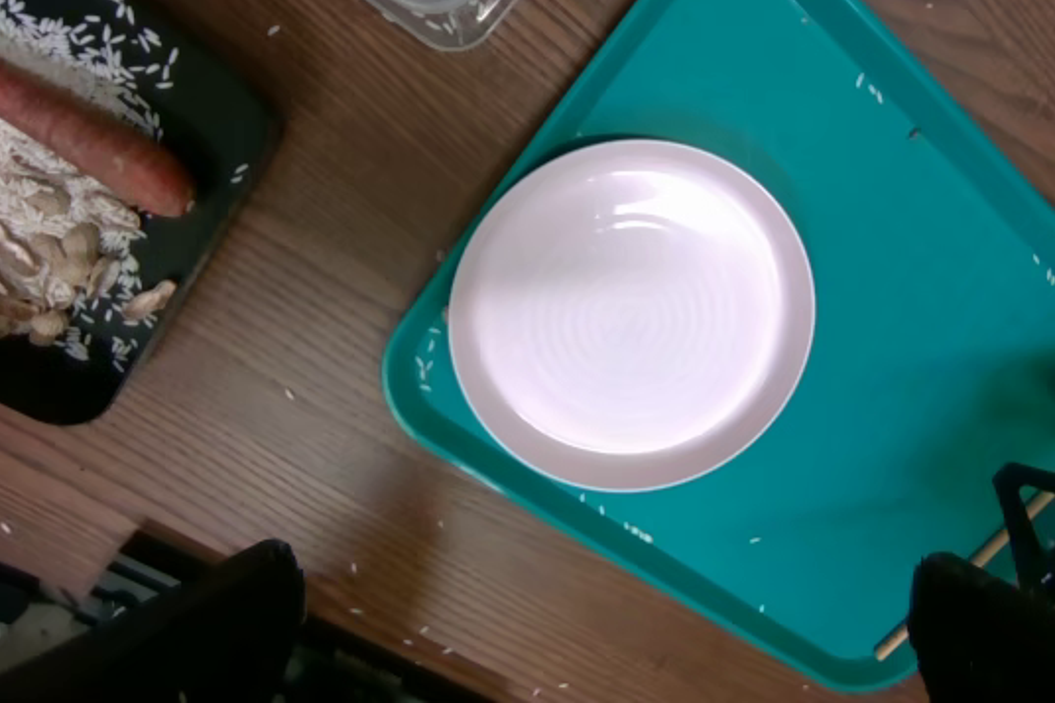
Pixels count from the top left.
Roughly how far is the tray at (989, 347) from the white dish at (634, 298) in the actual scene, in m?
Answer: approximately 0.216 m
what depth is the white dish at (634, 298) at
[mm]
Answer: approximately 336 mm
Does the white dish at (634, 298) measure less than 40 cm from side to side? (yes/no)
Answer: yes
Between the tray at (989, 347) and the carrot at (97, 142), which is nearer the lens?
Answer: the carrot
